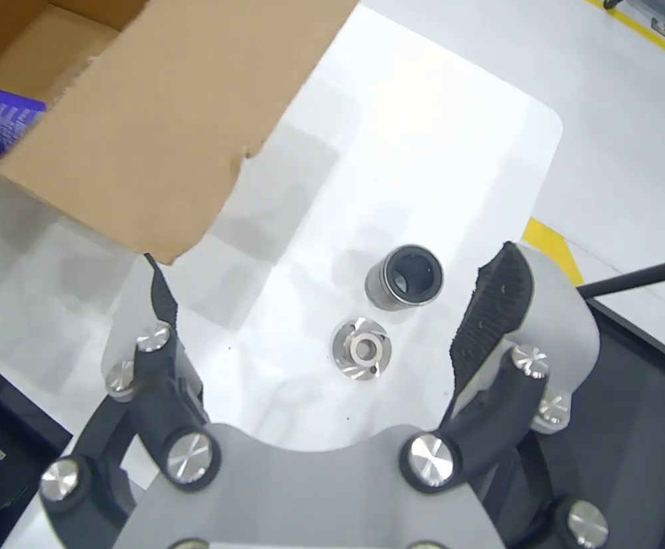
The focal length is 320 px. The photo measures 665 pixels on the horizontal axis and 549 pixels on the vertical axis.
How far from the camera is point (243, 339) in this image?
0.307m

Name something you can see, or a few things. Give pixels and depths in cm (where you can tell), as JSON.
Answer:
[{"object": "cylindrical bushing", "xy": [403, 274]}, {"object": "small flanged fitting", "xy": [363, 348], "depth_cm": 31.1}]

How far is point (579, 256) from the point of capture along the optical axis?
43.03 inches

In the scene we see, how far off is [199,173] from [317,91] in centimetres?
26.7

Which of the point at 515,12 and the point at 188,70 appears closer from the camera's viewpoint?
the point at 188,70

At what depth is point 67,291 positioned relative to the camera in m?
0.295

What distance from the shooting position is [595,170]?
117.7cm

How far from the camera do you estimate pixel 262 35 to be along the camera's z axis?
0.588 feet

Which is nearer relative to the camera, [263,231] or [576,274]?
[263,231]

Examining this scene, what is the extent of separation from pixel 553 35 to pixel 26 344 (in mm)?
2041

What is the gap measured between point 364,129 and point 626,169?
1435mm

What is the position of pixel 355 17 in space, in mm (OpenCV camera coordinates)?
(30, -344, 387)

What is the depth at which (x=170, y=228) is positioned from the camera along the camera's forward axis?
0.153 m

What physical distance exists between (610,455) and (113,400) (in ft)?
2.474

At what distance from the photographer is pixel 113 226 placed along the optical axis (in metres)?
0.151

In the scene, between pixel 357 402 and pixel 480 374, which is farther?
pixel 357 402

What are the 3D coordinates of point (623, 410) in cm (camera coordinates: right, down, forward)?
(51.3, 24.3, 56.2)

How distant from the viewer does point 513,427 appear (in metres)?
0.066
